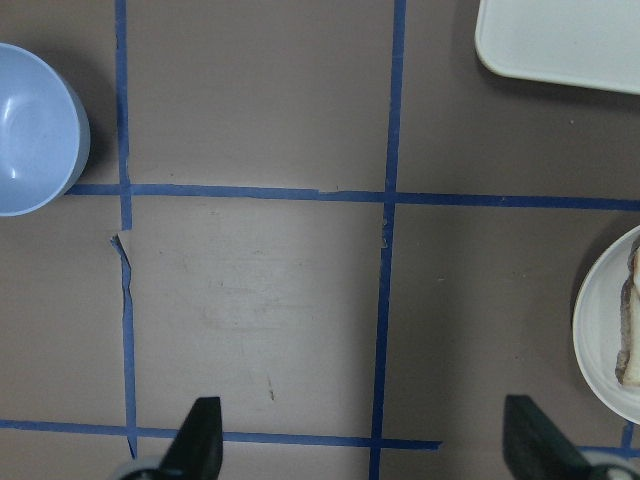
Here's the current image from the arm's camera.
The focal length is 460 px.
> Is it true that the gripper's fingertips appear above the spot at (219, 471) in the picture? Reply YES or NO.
YES
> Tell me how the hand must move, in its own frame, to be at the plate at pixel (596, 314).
0.238 meters to the right, 0.037 meters down, 0.259 meters forward
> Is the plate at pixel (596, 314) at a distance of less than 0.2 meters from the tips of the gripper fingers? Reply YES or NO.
NO
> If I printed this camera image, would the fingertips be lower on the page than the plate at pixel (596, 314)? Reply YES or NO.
YES
